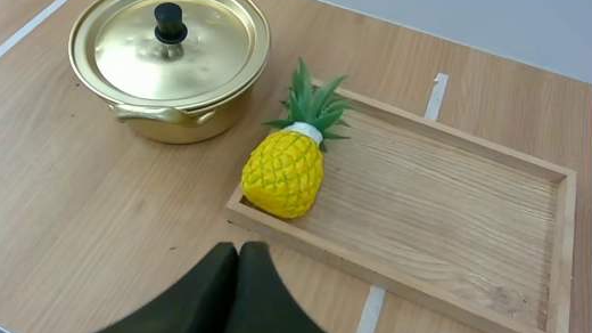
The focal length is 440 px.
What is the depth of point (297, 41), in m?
0.501
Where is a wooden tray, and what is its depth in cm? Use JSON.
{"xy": [441, 216], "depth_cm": 36.9}
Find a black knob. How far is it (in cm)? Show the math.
Pixel: (170, 31)
Edges: (171, 2), (171, 43)
Size in pixels = 43 - 2 = 41 px
True size: about 3.4 cm
Depth = focal length * true size / size in pixels = 440 * 3.4 / 41 = 36.5 cm
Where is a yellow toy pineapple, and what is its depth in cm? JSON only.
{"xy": [284, 170], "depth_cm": 32.1}
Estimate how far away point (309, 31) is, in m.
0.511
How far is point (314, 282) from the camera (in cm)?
34.1
